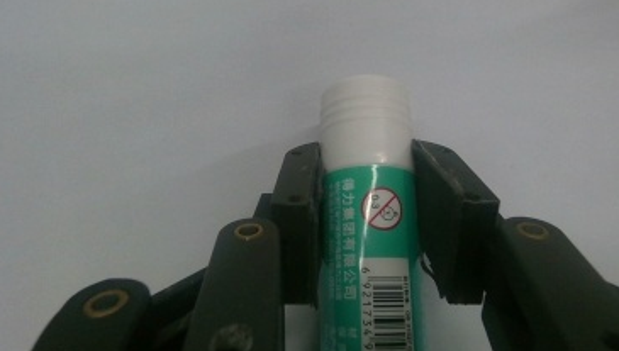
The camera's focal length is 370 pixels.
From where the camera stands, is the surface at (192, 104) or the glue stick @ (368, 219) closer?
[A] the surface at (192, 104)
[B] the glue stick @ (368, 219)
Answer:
B
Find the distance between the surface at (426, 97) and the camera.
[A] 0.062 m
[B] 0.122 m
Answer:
B
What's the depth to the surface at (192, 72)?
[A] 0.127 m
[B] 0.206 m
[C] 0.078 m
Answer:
A
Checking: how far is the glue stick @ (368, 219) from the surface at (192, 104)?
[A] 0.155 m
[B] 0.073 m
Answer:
B
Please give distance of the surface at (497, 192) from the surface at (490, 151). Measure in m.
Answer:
0.014 m
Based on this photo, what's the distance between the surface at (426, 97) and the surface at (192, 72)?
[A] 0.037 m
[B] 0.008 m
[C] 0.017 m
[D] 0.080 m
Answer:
D
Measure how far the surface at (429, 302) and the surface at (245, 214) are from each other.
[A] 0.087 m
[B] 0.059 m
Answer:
B
